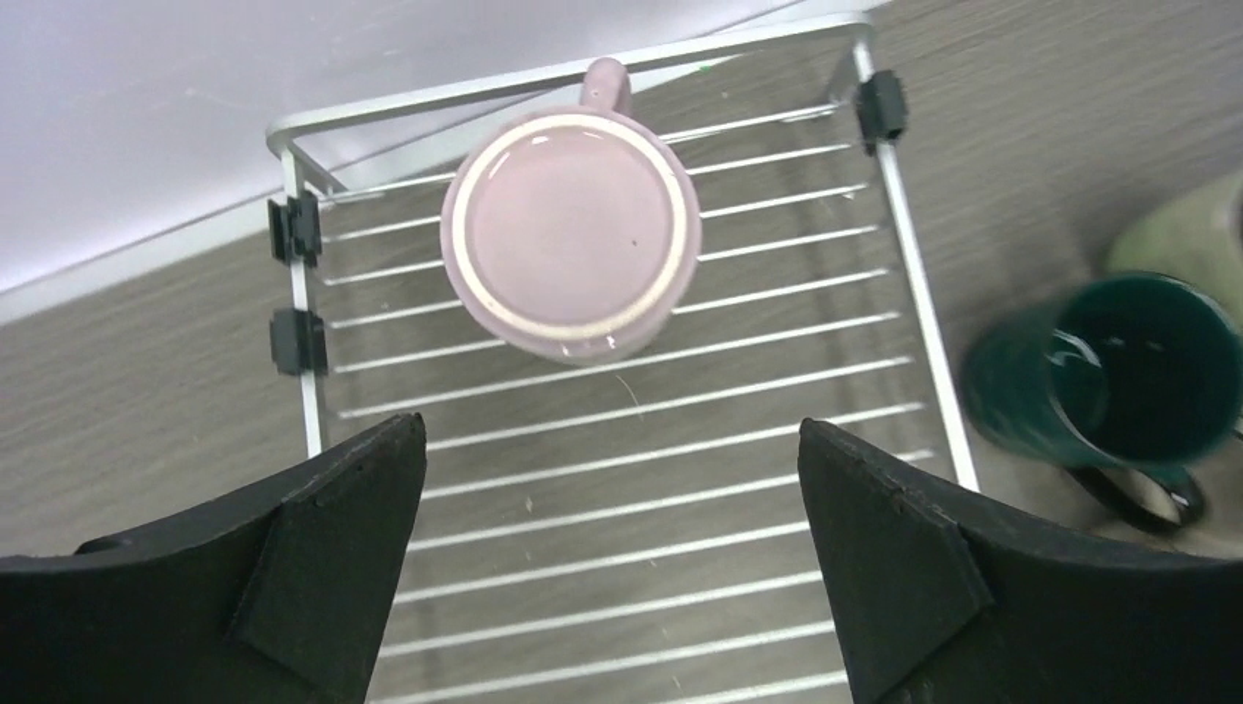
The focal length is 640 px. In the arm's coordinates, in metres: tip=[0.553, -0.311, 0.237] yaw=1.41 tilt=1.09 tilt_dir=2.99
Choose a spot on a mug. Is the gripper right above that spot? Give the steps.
Mug: pixel (572, 235)
Spot straight below the gripper: (626, 469)
Error right in the picture ≈ -0.019 m
Error up in the picture ≈ 0.083 m
Picture right, in the arm's axes = (cos(yaw), sin(yaw)) = (cos(1.41), sin(1.41)) = (0.160, 0.987)
Picture up, in the arm's axes = (-sin(yaw), cos(yaw)) = (-0.987, 0.160)
Move = error right × picture right + error up × picture up = -0.019 × (0.160, 0.987) + 0.083 × (-0.987, 0.160) = (-0.085, -0.005) m
New position = tip + move = (0.553, -0.311) + (-0.085, -0.005) = (0.468, -0.316) m
Length of the move = √((-0.085)² + (-0.005)²) = 0.085 m
Lined up (within 0.02 m)? 0.085 ≥ 0.02, so no
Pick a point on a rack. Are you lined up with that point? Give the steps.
Rack: pixel (645, 440)
Spot straight below the gripper: (626, 469)
Error right in the picture ≈ 0.011 m
Error up in the picture ≈ 0.016 m
Picture right, in the arm's axes = (cos(yaw), sin(yaw)) = (cos(1.41), sin(1.41)) = (0.160, 0.987)
Picture up, in the arm's axes = (-sin(yaw), cos(yaw)) = (-0.987, 0.160)
Move = error right × picture right + error up × picture up = 0.011 × (0.160, 0.987) + 0.016 × (-0.987, 0.160) = (-0.014, 0.013) m
New position = tip + move = (0.553, -0.311) + (-0.014, 0.013) = (0.539, -0.298) m
Length of the move = √((-0.014)² + 0.013²) = 0.019 m
Lined up (within 0.02 m)? 0.019 < 0.02, so yes
